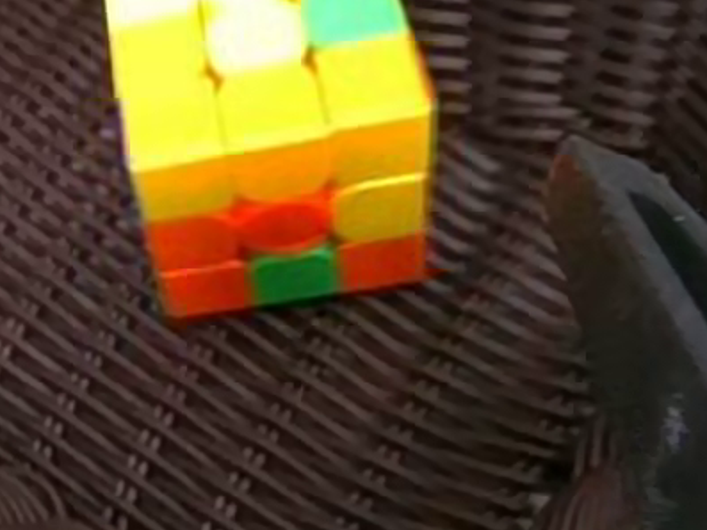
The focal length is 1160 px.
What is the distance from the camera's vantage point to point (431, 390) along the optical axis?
0.259m

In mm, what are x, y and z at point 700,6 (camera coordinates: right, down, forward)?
(63, -49, 238)

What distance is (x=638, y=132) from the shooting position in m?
0.268

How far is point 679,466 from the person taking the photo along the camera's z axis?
0.315 feet

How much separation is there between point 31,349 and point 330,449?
0.072 m

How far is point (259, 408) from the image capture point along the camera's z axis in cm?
25.4

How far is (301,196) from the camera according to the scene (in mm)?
228

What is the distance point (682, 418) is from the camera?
9.6 centimetres

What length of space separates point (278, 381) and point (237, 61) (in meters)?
0.074

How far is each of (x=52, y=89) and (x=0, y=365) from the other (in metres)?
0.085

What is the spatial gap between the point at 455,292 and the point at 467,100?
47 millimetres

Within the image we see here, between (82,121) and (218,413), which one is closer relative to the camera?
(218,413)

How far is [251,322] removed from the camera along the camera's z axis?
10.54 inches

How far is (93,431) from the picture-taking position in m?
0.251

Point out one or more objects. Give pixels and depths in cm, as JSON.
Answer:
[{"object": "dark basket", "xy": [4, 331], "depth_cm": 26.5}]

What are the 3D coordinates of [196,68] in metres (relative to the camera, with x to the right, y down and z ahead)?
(-0.031, -0.038, 0.225)
